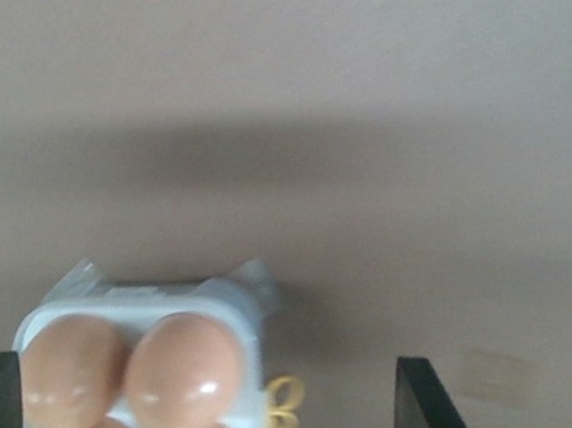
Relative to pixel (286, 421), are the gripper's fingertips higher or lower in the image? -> Higher
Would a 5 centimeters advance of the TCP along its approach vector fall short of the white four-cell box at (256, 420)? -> Yes
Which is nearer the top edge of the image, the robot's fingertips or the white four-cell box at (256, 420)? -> The robot's fingertips
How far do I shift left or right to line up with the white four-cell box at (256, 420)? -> 0.5 inches to the right
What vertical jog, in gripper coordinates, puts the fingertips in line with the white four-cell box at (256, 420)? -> 2.4 inches down
